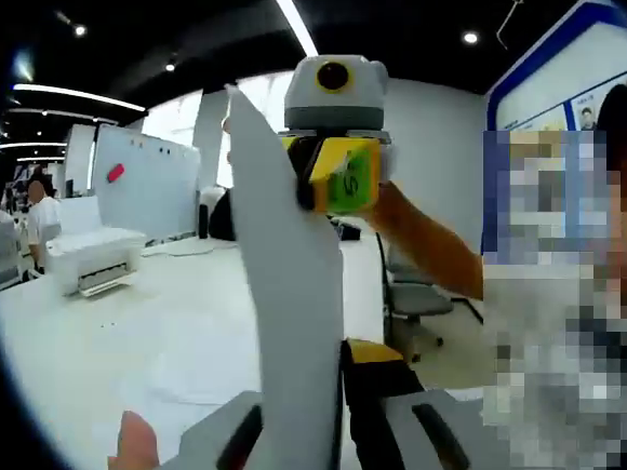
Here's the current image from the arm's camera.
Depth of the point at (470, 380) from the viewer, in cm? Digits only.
104.8
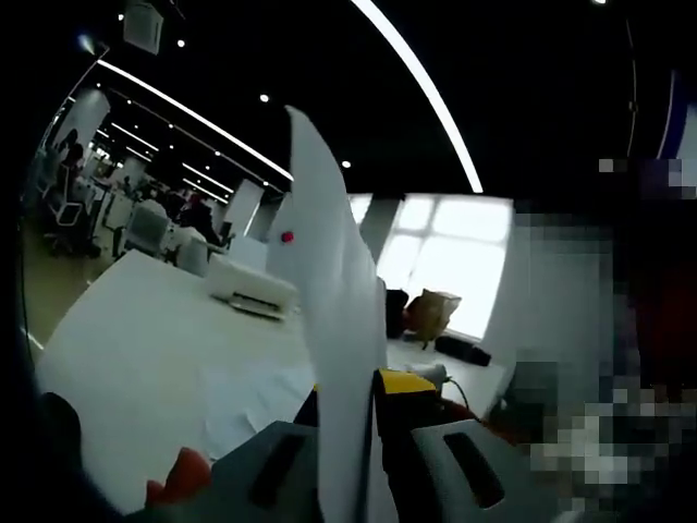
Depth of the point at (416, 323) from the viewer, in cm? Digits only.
179.0
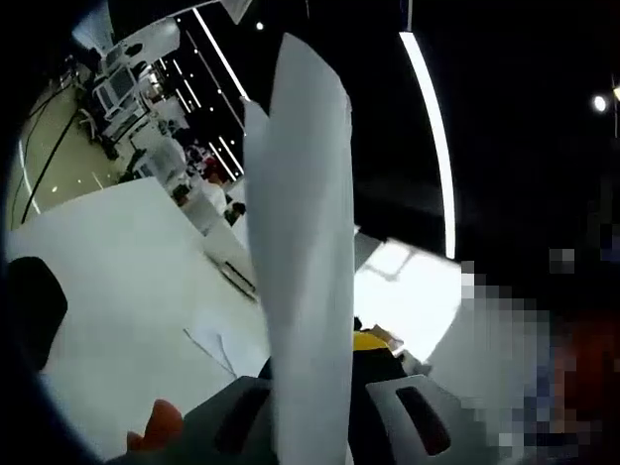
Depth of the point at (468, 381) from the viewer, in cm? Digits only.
136.3
